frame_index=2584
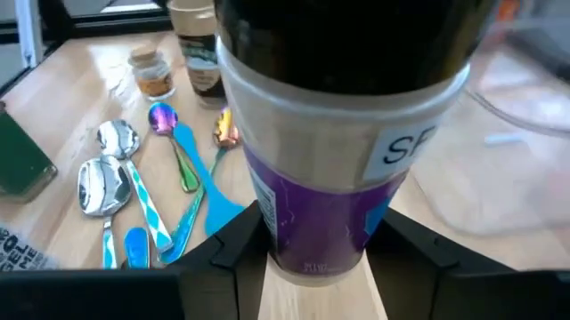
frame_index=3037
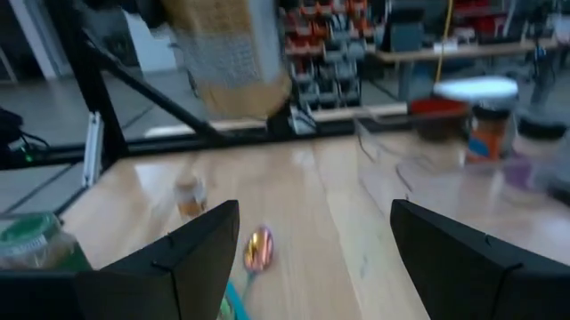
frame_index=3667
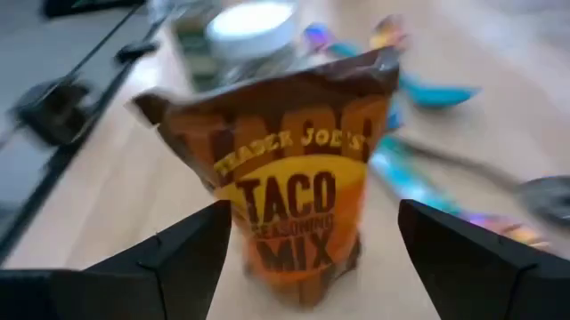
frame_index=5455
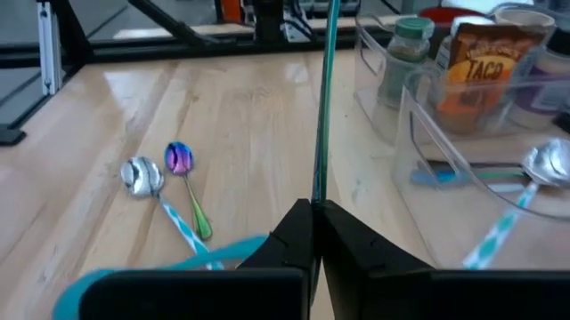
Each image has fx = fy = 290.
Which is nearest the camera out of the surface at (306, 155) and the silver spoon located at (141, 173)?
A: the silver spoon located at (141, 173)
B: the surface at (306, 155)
A: the silver spoon located at (141, 173)

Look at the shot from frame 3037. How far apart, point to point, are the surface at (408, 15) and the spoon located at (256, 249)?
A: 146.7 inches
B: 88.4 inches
B: 88.4 inches

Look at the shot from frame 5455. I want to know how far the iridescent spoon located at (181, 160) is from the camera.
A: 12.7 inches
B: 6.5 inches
A: 12.7 inches

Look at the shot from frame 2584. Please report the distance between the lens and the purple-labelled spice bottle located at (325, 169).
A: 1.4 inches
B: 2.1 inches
B: 2.1 inches

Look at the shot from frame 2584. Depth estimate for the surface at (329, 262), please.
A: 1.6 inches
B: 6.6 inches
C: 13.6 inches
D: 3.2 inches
D: 3.2 inches

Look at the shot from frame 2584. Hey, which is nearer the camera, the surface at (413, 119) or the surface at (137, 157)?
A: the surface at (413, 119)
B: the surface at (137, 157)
A: the surface at (413, 119)

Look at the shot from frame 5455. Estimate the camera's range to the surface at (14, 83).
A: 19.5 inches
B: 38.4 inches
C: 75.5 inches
A: 19.5 inches

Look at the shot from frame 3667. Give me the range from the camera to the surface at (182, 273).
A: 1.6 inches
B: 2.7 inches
B: 2.7 inches

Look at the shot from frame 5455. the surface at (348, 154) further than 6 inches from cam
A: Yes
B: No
A: Yes

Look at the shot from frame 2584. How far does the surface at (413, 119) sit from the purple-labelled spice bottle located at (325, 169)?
0.7 inches

